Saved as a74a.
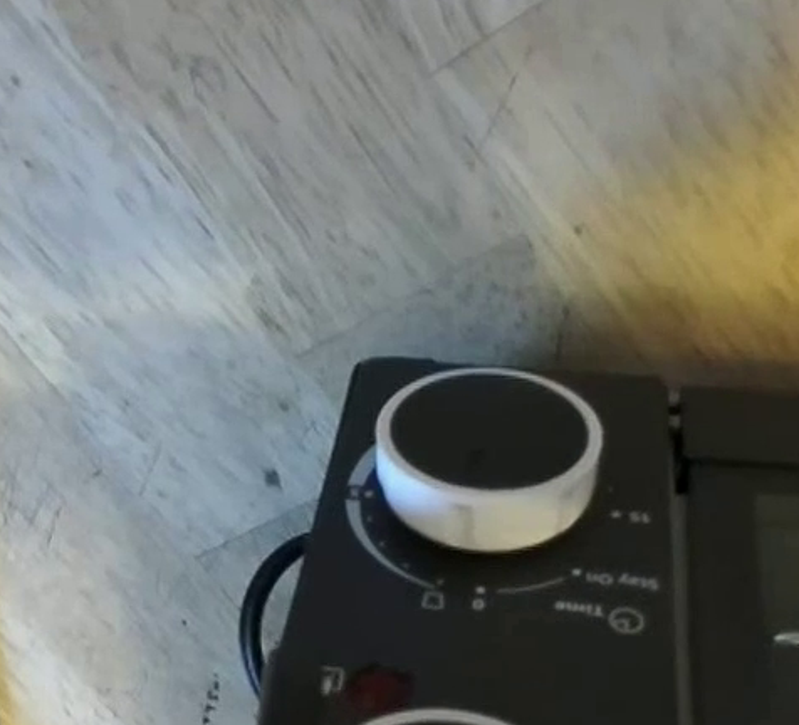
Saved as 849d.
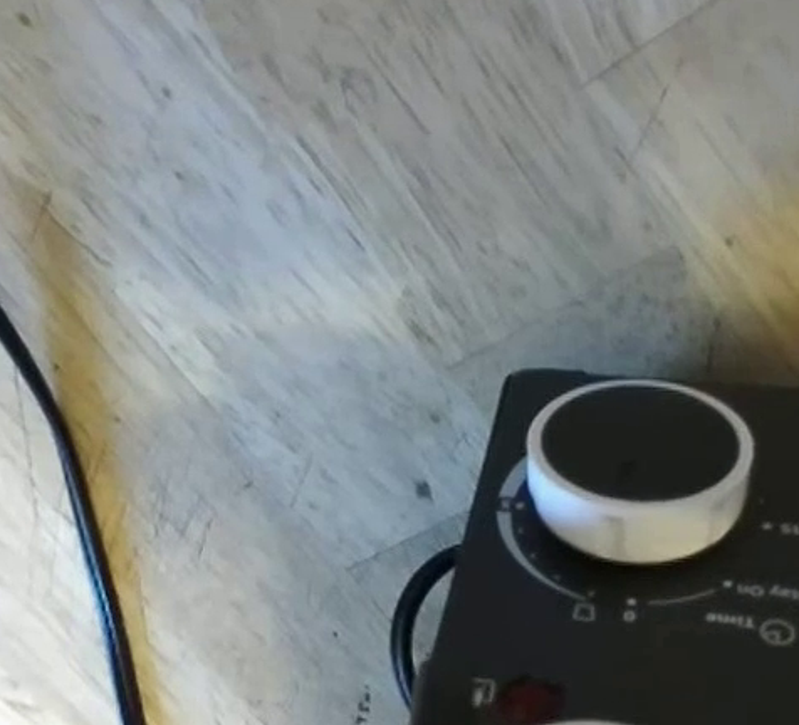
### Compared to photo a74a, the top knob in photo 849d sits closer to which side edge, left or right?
right

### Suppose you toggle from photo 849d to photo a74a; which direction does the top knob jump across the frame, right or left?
left

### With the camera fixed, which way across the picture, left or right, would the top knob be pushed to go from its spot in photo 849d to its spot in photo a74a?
left

